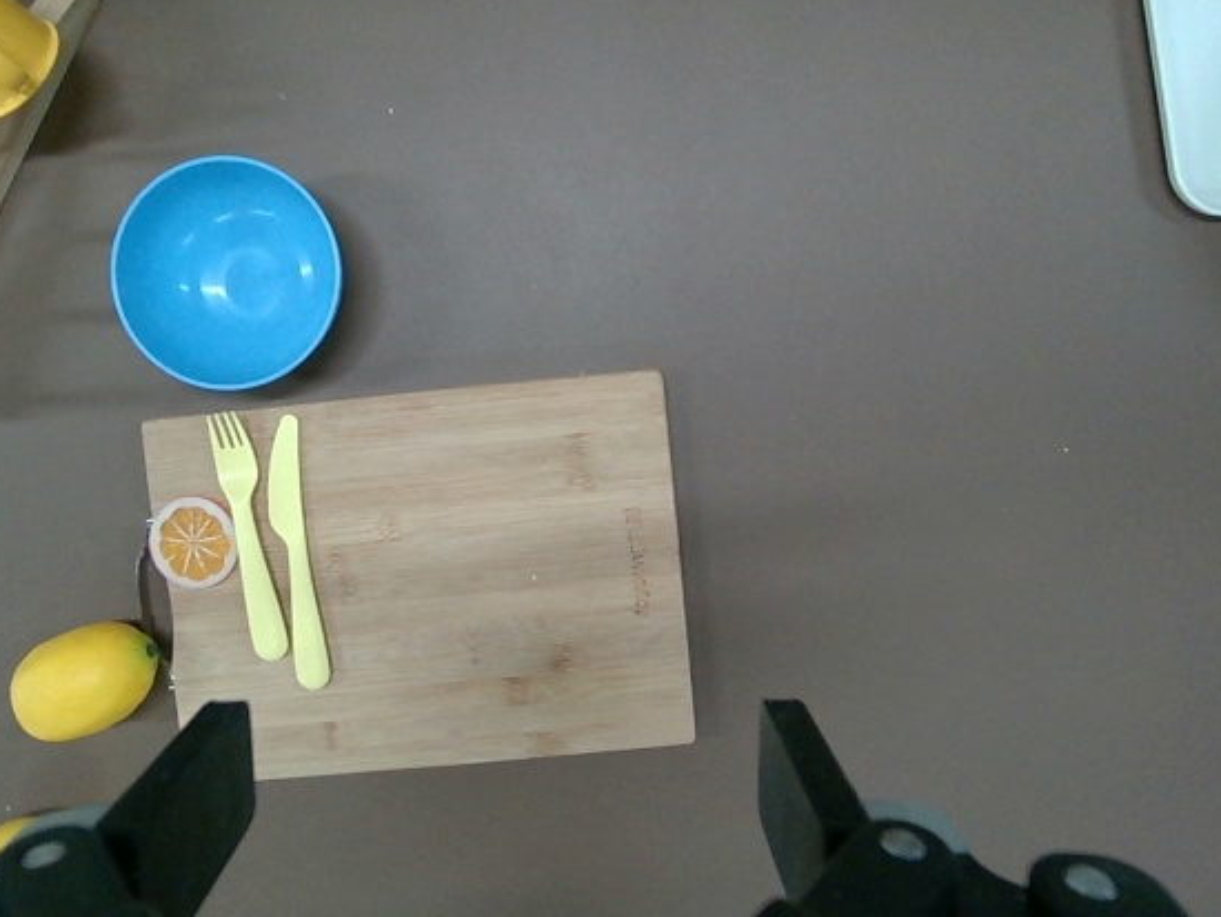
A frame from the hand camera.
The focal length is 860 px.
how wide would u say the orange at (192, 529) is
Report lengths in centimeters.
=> 6cm
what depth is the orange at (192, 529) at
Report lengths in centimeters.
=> 54cm
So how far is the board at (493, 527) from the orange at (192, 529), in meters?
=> 0.19m
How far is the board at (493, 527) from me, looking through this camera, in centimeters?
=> 54cm
